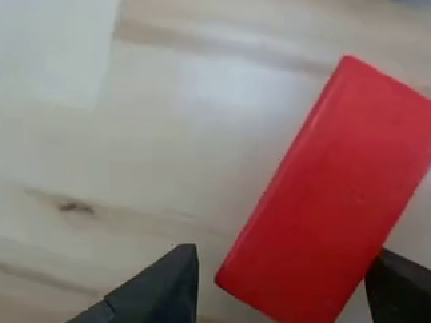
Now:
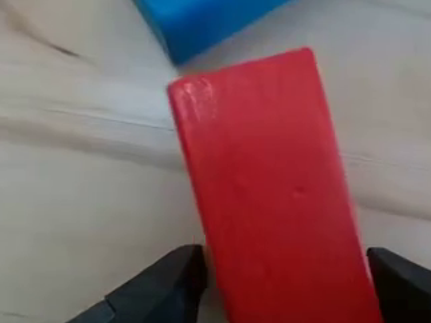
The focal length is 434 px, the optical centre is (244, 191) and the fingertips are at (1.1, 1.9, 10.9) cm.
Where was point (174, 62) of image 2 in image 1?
out of view
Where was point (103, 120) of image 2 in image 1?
[319, 46]
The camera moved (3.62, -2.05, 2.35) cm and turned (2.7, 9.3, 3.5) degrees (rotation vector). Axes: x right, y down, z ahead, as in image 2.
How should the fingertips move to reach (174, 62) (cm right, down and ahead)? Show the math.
In image 1: out of view, so can't triangulate
Depth ≈ 10.7 cm
Right of the camera = (x − centre x) × depth ÷ focal length = (174 − 244) × 10.7 ÷ 434 = -1.7 cm
Down from the camera = (y − centre y) × depth ÷ focal length = (62 − 191) × 10.7 ÷ 434 = -3.2 cm
Offset = (right, down, depth) − fingertips = (-1.7, -3.2, 10.7) − (1.1, 1.9, 10.9) = (-2.8, -5.1, -0.2) cm
Between the fingers? no
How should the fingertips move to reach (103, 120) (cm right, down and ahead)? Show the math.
In image 1: (319, 46)
Lens distortion: small
With the camera's turn undone = (319, 46) rotated by (-2.7, -9.3, -3.5) degrees = (239, 68)
Disparity in x = 239 − 103 = 136 px
Pixels from centre = 239 − 244 = -5 px
Depth = (focal length × move right − pixels from centre × move ahead) ÷ disparity = (434 × 3.62 − (-5) × 2.35) ÷ 136 = (1571.08 − (-11.75)) ÷ 136 = 1582.83 ÷ 136 = 11.6 cm
Right of the camera = (x − centre x) × depth ÷ focal length = (103 − 244) × 11.6 ÷ 434 = -3.8 cm
Down from the camera = (y − centre y) × depth ÷ focal length = (120 − 191) × 11.6 ÷ 434 = -1.9 cm
Offset = (right, down, depth) − fingertips = (-3.8, -1.9, 11.6) − (1.1, 1.9, 10.9) = (-4.9, -3.8, 0.7) cm
Between the fingers? no
